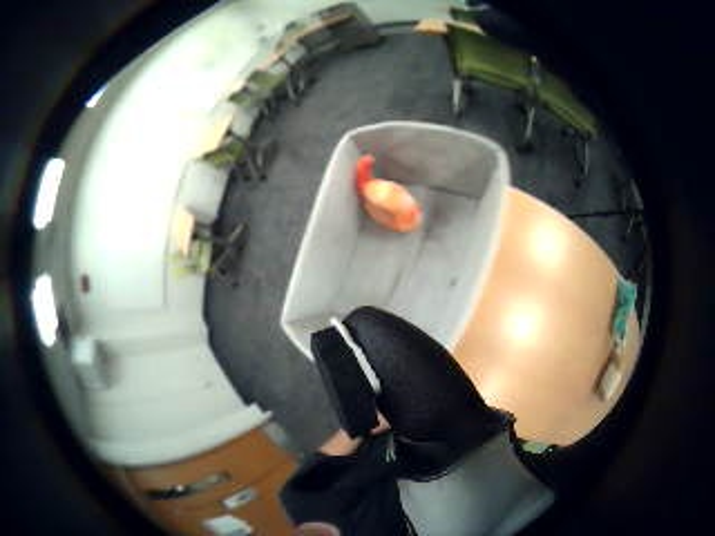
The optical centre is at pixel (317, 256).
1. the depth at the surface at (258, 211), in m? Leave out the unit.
1.75
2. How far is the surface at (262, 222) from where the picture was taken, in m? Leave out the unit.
1.69
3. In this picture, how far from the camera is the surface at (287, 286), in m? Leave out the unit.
1.44
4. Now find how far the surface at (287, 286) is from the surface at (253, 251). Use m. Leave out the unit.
0.58
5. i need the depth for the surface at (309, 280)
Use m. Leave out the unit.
0.30
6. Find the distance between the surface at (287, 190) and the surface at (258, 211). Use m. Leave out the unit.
0.41
